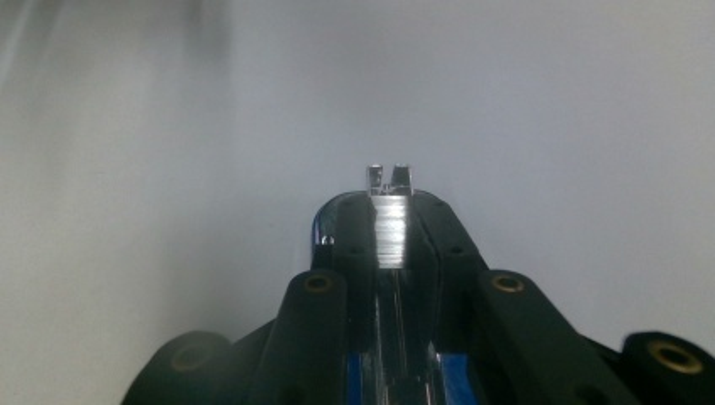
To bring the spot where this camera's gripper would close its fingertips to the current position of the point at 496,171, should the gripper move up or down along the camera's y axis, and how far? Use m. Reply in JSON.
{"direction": "up", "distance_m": 0.021}

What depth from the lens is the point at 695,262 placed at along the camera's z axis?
149 mm

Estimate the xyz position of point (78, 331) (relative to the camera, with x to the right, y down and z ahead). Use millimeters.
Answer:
(-104, 49, 136)

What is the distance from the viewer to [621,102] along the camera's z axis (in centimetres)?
19.0

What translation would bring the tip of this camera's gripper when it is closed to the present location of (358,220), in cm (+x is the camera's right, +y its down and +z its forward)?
(-0.8, -0.2, -2.4)

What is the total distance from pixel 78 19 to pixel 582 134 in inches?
11.56

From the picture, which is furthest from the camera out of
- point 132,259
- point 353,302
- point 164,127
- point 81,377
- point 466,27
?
point 466,27

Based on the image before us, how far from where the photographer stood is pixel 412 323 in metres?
0.085

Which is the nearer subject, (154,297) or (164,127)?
(154,297)

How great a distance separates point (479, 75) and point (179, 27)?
0.580 feet

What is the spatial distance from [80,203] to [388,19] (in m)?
0.190

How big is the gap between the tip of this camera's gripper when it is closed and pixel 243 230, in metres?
0.072

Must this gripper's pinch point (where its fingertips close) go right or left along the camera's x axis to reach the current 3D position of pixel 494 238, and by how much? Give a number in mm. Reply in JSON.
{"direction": "right", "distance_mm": 49}

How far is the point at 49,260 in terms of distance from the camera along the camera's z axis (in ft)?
0.488

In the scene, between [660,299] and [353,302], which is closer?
[353,302]

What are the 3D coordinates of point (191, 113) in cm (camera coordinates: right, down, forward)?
(-8.4, -4.5, 18.6)

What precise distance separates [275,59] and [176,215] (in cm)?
10.2

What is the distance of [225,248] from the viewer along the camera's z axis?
0.152 meters

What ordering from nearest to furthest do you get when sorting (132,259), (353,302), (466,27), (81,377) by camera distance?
(353,302) < (81,377) < (132,259) < (466,27)

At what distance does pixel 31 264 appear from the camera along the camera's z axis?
0.487 feet

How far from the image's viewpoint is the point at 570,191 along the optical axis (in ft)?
0.542

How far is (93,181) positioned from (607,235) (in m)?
0.229

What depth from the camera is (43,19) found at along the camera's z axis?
22.0 centimetres

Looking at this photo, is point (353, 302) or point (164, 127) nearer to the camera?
point (353, 302)

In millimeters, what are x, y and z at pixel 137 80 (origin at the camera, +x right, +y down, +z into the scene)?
(-119, -66, 197)

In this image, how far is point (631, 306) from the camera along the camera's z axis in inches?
5.54

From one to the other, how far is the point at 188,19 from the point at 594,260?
251 mm
